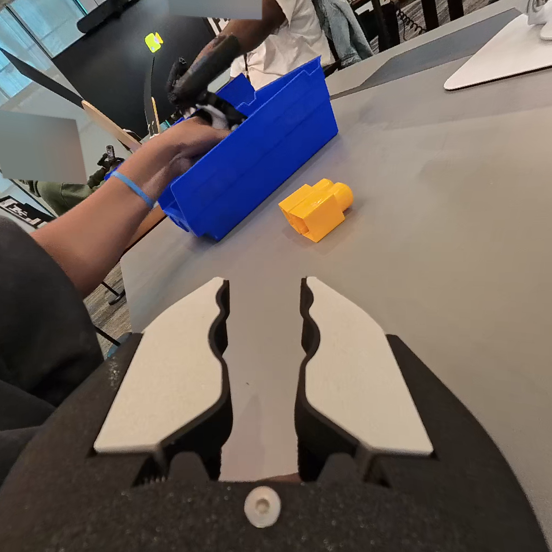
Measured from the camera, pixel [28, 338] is 31.4 centimeters away.
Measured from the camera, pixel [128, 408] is 6.5 centimeters away.
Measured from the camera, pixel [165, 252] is 56.6 centimeters away.
